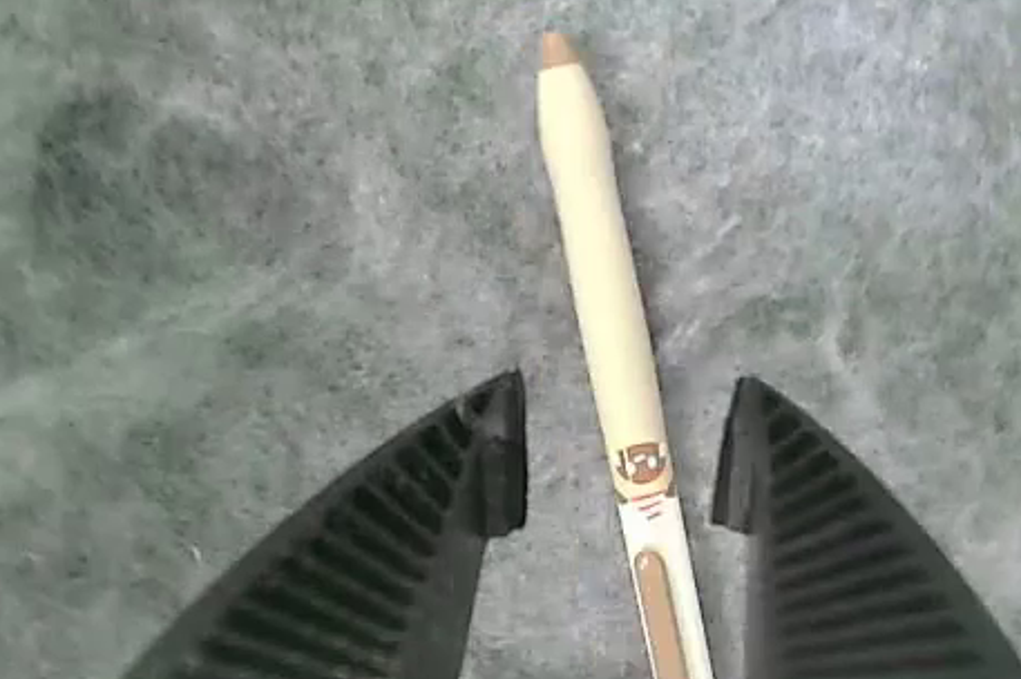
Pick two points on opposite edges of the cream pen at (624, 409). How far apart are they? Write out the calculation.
Real span: about 1.1 cm
Endpoints: (597, 415), (661, 402)
Span in pixels = sqrt((661 - 597)^2 + (415 - 402)^2) = 65 px
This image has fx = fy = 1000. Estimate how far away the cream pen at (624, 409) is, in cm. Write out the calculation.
Distance from the camera = focal length * real span / span in pixels = 1000 * 1.1 / 65 = 16.9 cm
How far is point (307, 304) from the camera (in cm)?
17.2
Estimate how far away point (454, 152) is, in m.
0.169
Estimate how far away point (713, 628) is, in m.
0.182
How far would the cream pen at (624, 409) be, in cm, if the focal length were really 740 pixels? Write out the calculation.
Distance from the camera = focal length * real span / span in pixels = 740 * 1.1 / 65 = 12.5 cm
